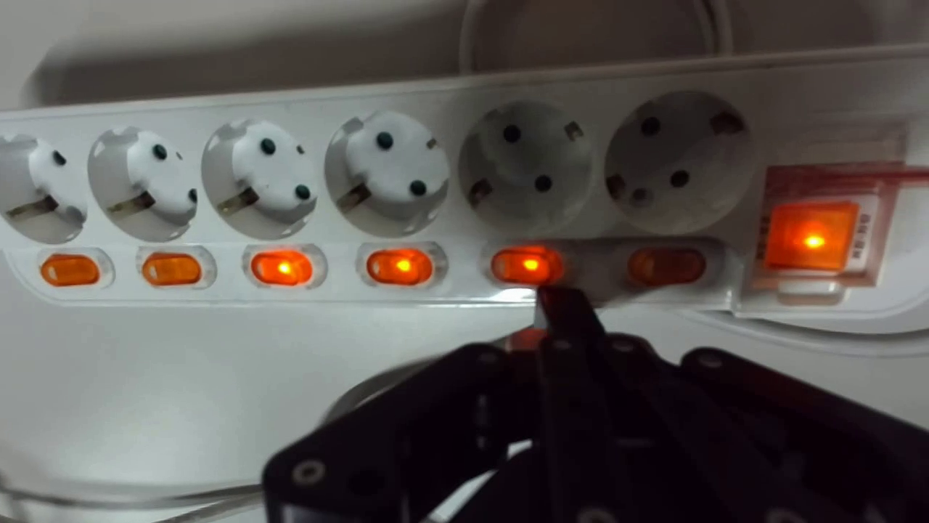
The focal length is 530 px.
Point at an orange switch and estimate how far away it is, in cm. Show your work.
Pixel: (811, 233)
Edges: (810, 269), (812, 202)
Apparent size = sqrt((812 - 810)^2 + (269 - 202)^2) = 67 px
Actual size ≈ 2.0 cm
Depth = focal length * actual size / apparent size = 530 * 2.0 / 67 = 15.8 cm
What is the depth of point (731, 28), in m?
0.179
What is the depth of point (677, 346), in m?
0.226
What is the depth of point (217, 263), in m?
0.185
